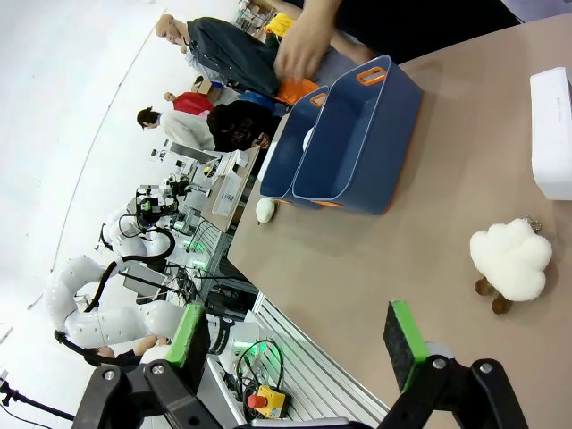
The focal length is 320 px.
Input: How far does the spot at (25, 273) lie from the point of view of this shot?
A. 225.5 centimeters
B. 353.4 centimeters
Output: B
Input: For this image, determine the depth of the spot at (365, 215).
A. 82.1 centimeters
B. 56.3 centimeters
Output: B
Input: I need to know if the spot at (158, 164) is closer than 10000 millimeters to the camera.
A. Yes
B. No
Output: A
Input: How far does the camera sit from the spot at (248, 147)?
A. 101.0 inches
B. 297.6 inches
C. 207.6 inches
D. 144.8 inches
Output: A
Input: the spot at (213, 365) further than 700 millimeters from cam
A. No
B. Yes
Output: B
